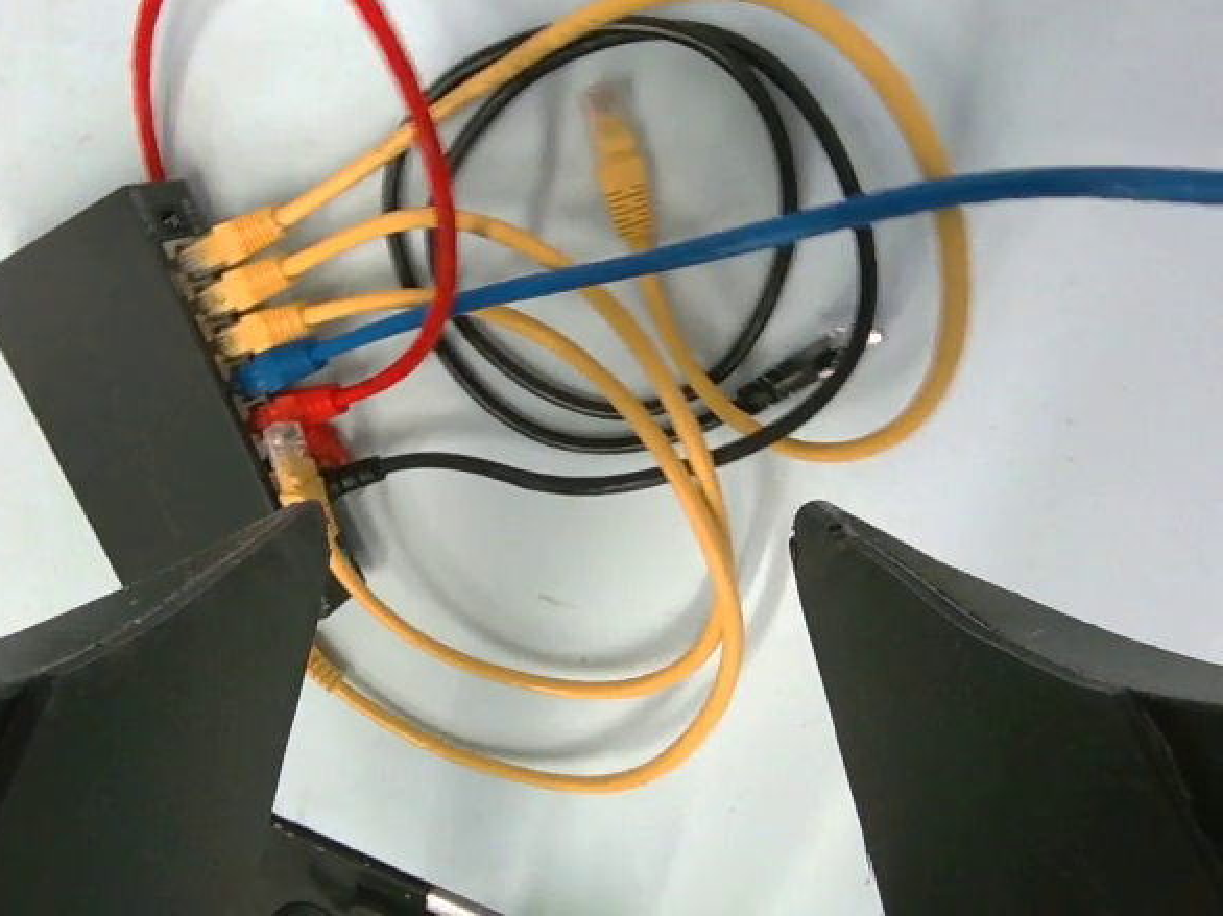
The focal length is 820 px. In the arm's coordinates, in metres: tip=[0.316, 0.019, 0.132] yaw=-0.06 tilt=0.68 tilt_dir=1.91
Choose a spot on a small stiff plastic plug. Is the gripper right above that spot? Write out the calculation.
Small stiff plastic plug: at (232, 243)
Spot straight below the gripper: (660, 381)
Error right in the picture ≈ -0.139 m
Error up in the picture ≈ 0.039 m
Picture right, in the arm's axes = (cos(yaw), sin(yaw)) = (cos(-0.06), sin(-0.06)) = (0.998, -0.060)
Picture up, in the arm's axes = (-sin(yaw), cos(yaw)) = (0.060, 0.998)
Move = error right × picture right + error up × picture up = -0.139 × (0.998, -0.060) + 0.039 × (0.060, 0.998) = (-0.136, 0.047) m
Goal = tip + move = (0.316, 0.019) + (-0.136, 0.047) = (0.180, 0.066) m
Distance to move = √((-0.136)² + 0.047²) = 0.144 m
Lined up (within 0.02 m)? 0.144 ≥ 0.02, so no
